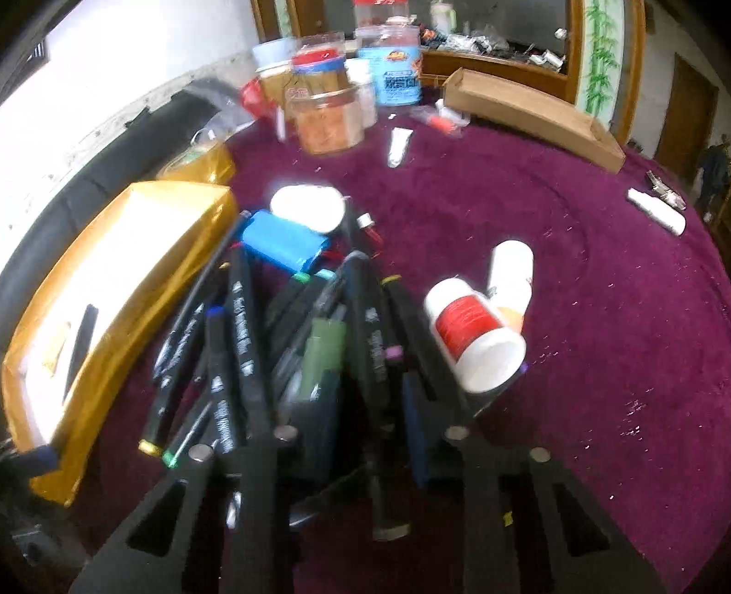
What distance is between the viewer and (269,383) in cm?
12.8

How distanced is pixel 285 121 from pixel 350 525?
441 mm

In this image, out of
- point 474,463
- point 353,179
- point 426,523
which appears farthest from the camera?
point 353,179

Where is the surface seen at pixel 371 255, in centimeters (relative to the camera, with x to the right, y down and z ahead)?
(0.4, -2.8, 18.9)

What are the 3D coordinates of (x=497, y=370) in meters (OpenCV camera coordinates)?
(0.057, 0.031, 0.110)

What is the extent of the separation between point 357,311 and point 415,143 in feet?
0.919

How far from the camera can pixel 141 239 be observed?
239mm

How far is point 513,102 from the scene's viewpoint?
401 mm

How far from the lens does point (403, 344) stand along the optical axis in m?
0.135

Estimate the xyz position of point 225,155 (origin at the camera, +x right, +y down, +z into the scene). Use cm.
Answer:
(-18.0, -18.4, 29.9)

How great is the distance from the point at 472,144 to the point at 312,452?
37.5cm

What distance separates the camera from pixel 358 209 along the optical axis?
0.708 ft

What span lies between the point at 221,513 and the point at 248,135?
1.711 feet

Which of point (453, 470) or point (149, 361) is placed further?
point (149, 361)

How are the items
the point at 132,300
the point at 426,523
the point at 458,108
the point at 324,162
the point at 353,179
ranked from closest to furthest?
the point at 426,523 → the point at 132,300 → the point at 353,179 → the point at 324,162 → the point at 458,108

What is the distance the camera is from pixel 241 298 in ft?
0.491

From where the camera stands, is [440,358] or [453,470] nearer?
[453,470]

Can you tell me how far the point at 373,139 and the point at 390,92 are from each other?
0.116 m

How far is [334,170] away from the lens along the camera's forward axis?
0.937 ft

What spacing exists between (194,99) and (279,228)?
1336mm

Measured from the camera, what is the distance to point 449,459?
0.066 metres

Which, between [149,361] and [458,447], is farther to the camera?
[149,361]

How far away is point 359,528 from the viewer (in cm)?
9.7
